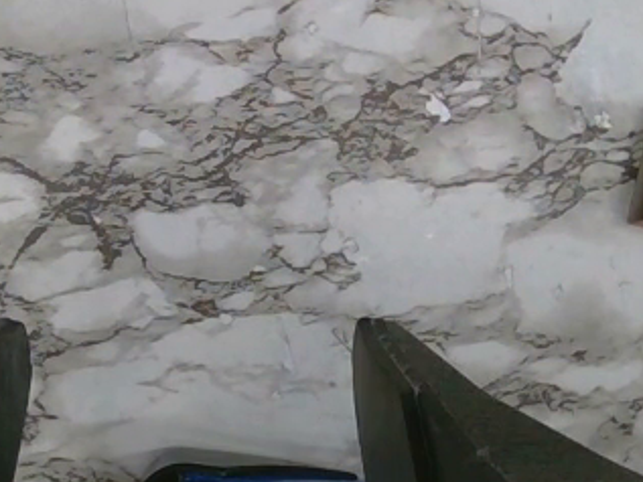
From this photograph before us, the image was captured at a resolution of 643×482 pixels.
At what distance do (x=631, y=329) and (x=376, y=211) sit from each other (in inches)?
3.68

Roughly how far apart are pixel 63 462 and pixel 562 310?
0.525ft

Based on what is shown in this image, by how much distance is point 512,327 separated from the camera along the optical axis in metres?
0.282

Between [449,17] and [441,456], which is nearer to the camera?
[441,456]

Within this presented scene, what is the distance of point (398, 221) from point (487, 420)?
0.568ft

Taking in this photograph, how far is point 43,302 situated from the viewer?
0.245m

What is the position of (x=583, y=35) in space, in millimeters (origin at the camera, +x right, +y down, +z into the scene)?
(82, -66, 286)

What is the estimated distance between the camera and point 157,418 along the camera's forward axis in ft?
0.833

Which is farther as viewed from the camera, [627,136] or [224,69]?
[627,136]

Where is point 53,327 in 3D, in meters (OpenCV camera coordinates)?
(-0.077, 0.025, 0.246)

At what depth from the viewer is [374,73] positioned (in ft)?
0.883

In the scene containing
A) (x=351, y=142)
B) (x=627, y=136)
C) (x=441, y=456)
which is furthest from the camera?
(x=627, y=136)

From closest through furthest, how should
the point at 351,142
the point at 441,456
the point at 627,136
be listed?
the point at 441,456, the point at 351,142, the point at 627,136

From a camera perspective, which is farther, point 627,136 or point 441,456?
point 627,136

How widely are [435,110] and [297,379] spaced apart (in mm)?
92

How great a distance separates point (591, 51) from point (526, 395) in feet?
0.365

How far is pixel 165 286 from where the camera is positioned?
0.254 meters

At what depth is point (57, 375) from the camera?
24.6 cm

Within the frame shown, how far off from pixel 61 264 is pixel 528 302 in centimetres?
14.4

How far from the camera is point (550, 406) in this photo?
28.5 cm

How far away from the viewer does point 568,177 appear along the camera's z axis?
0.286m

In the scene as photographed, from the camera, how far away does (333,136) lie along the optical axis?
266mm

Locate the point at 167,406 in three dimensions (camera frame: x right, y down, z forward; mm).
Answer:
(-45, 48, 254)
